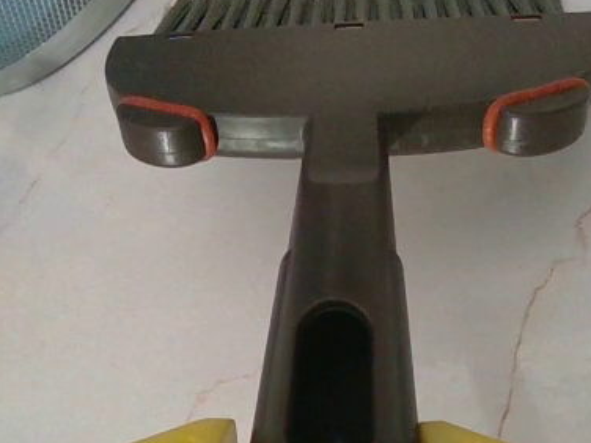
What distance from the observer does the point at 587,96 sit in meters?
0.148

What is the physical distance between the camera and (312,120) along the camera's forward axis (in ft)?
0.490

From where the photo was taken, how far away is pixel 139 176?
286 mm

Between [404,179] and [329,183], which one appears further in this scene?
[404,179]

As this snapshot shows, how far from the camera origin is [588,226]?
0.595 ft

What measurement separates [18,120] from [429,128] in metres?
0.282

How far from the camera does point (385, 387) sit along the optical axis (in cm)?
9.0

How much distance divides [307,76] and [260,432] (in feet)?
0.340

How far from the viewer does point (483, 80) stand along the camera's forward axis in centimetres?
15.4

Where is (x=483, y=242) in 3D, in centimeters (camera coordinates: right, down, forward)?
(6.0, 0.7, 19.5)

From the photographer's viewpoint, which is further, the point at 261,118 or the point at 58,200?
the point at 58,200

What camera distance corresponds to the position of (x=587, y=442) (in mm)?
159

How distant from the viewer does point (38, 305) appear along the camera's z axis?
282mm

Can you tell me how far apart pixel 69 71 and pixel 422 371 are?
10.46 inches

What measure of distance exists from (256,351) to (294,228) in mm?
107

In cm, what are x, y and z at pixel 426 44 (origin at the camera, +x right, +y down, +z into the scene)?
(3.6, -4.9, 16.9)

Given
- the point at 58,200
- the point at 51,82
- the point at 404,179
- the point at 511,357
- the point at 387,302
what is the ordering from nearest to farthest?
the point at 387,302, the point at 511,357, the point at 404,179, the point at 58,200, the point at 51,82
